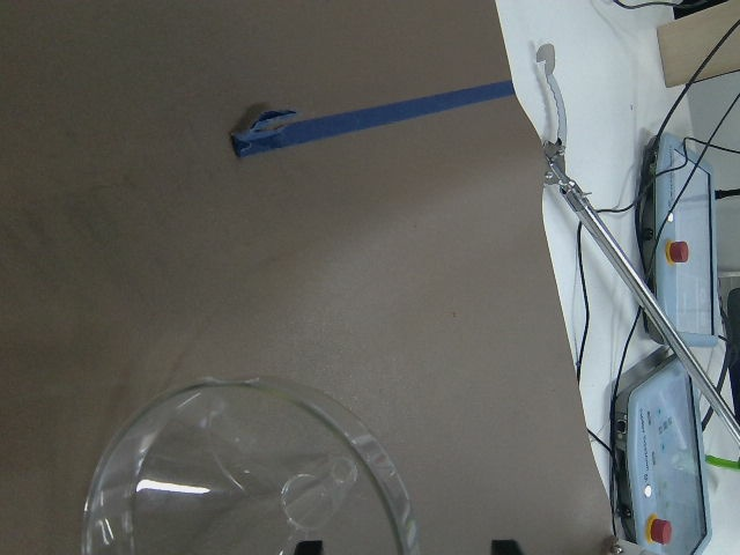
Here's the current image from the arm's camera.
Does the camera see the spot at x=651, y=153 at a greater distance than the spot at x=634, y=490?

Yes

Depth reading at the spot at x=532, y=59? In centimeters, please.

Roughly 57.6 cm from the viewpoint.

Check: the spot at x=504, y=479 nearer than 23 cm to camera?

No

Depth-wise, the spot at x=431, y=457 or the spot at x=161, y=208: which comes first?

the spot at x=161, y=208

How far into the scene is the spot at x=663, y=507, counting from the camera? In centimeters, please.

70.5 cm, roughly.

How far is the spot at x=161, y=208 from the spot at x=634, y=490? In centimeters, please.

Looks like 66.1 cm.

